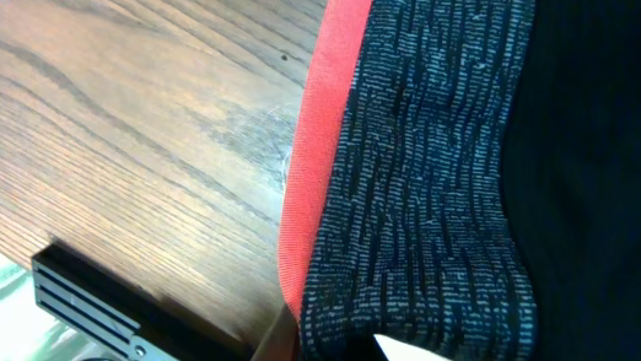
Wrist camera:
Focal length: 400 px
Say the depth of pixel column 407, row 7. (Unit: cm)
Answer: 14.5
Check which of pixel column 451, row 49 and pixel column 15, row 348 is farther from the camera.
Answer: pixel column 15, row 348
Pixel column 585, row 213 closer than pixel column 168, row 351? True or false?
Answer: True.
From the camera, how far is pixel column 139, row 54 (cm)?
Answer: 20.9
